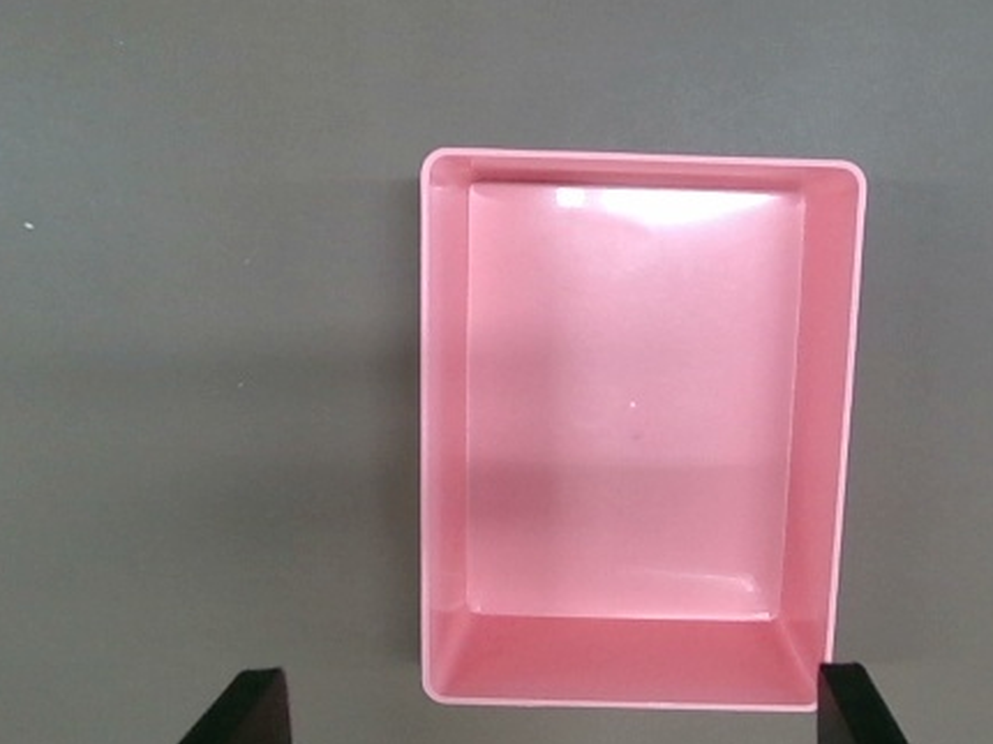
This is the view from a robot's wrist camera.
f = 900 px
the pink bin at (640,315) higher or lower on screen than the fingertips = Higher.
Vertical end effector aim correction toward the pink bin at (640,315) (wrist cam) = Up.
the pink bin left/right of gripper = Right.
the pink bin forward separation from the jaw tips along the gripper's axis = 43 centimeters.
